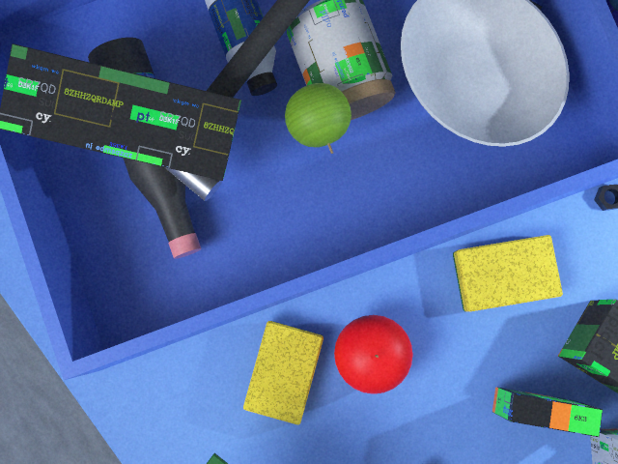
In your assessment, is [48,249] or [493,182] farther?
[493,182]

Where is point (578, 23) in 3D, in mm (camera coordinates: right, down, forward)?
(273, -210, 786)

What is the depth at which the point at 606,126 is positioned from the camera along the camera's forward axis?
0.807 metres

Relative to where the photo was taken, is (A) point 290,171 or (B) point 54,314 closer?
(B) point 54,314

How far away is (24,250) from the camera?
0.720 metres

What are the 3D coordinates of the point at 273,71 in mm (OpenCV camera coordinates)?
(-39, -177, 859)

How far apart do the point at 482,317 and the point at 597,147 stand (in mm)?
225

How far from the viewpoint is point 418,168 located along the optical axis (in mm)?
846

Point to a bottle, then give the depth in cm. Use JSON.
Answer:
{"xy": [235, 31], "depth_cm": 81.0}

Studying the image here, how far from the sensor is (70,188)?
0.845m

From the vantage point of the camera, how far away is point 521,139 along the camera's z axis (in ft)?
2.465

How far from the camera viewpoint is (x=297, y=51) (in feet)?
2.630

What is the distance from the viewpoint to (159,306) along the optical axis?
0.831 meters

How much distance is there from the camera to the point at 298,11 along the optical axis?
754 mm

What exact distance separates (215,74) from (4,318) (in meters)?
0.957

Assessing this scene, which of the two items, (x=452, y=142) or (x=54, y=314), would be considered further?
(x=452, y=142)

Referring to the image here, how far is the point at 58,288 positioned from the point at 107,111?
7.19 inches

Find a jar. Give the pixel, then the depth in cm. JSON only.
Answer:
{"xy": [343, 53], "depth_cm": 77.1}

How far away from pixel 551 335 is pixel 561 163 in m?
0.186
